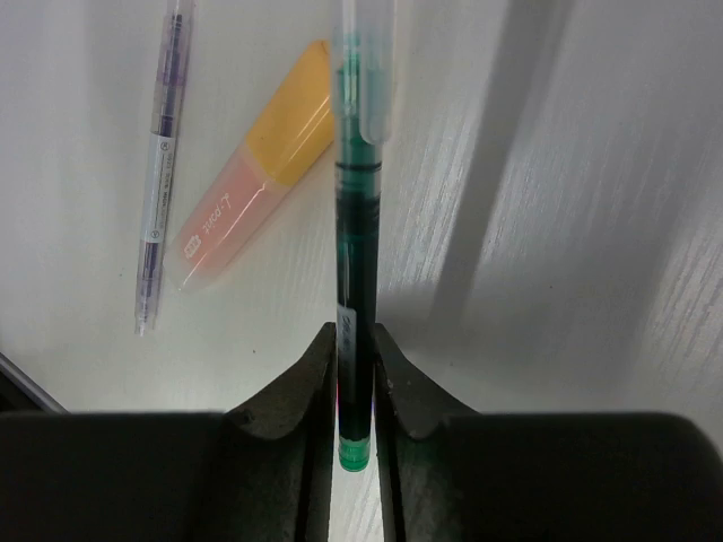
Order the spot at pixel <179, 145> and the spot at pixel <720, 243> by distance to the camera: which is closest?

The spot at pixel <720, 243>.

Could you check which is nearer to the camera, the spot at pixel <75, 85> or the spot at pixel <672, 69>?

The spot at pixel <672, 69>.

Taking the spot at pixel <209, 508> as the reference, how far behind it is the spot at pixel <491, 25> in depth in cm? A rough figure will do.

8 cm.

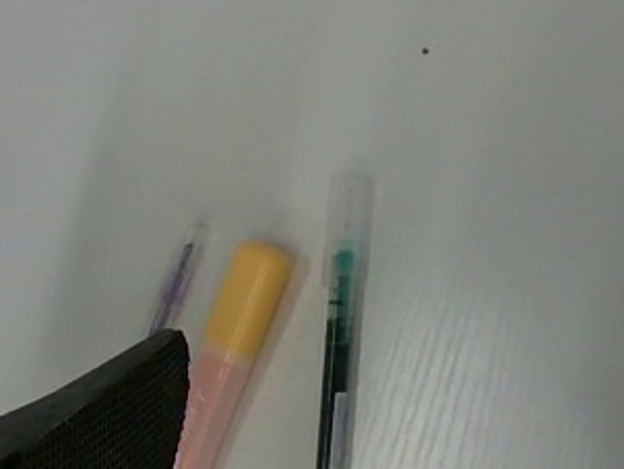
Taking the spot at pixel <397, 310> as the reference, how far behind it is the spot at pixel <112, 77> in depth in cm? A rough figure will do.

8 cm.

